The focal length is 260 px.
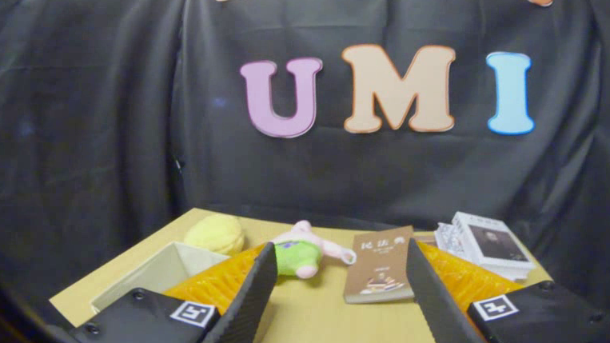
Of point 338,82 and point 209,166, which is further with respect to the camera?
point 209,166

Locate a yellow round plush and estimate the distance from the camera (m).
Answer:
[215, 233], 0.629 m

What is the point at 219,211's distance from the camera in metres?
1.09

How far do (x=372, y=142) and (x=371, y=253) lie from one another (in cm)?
42.2

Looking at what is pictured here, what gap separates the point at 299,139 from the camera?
927mm

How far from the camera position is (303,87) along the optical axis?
863mm

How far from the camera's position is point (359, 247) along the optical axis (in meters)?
0.64

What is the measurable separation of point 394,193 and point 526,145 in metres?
0.51

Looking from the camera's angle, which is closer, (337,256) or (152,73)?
(337,256)

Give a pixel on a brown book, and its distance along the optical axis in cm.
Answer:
[380,265], 53.9 cm

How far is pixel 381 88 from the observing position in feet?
2.52

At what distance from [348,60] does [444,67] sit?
0.32 meters

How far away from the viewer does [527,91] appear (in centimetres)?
59.3

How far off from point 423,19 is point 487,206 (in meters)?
0.77

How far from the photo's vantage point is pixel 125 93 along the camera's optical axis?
758 millimetres

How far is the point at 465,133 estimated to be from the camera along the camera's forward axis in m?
0.72

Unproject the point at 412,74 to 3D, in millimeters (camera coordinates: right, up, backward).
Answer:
(334, 348, -721)

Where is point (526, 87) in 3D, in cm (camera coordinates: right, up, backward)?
(71.9, 30.2, -58.9)

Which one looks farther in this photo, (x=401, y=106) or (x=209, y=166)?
(x=209, y=166)
